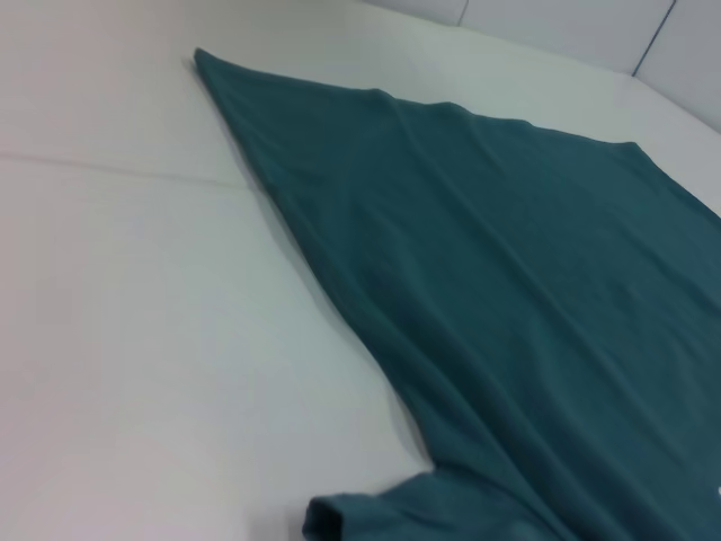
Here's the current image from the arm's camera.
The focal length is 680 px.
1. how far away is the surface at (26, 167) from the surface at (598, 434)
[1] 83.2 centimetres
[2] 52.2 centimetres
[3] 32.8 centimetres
3
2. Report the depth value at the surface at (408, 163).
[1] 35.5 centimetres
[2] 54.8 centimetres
2
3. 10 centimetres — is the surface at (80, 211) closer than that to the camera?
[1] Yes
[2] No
2
